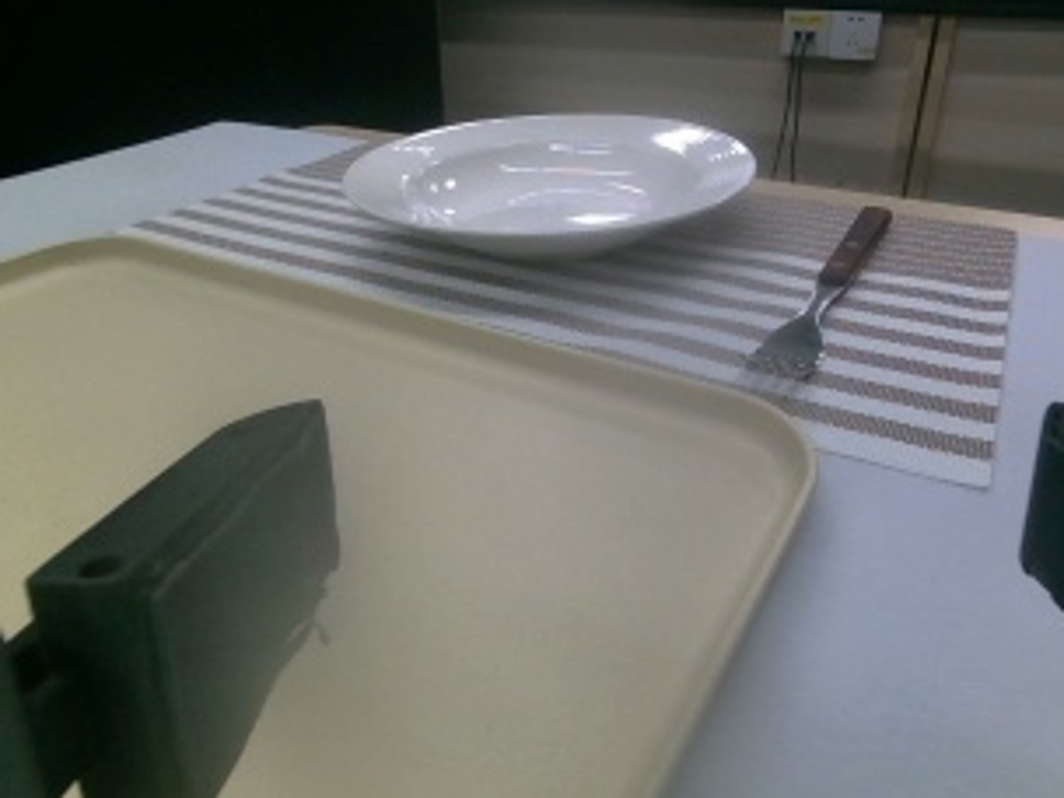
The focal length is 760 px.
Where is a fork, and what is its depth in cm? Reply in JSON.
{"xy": [785, 355], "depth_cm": 28.8}
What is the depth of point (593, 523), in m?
0.207
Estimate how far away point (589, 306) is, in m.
0.328
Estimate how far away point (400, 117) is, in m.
1.300
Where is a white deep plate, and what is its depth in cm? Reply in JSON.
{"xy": [533, 187], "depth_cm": 44.9}
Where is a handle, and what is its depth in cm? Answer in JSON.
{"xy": [852, 250], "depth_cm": 35.2}
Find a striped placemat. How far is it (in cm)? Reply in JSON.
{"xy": [673, 302], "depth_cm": 33.1}
